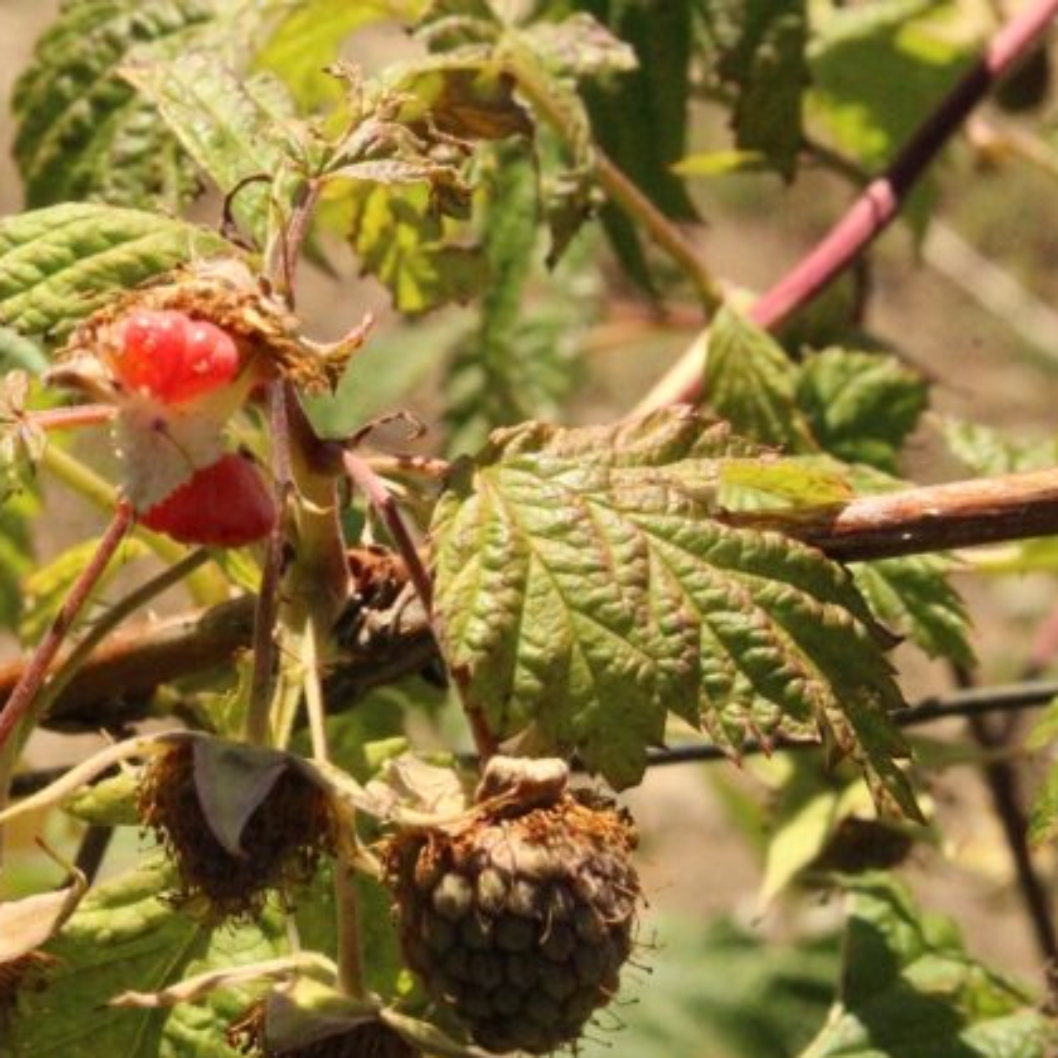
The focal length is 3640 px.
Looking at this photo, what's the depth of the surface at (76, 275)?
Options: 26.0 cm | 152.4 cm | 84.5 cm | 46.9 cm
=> 26.0 cm
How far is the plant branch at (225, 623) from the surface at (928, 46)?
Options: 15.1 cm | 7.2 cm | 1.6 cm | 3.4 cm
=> 15.1 cm
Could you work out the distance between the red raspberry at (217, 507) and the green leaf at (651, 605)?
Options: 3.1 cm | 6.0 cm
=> 3.1 cm
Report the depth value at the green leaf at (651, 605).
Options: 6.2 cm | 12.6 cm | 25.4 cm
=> 25.4 cm
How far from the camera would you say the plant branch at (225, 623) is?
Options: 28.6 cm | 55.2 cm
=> 28.6 cm
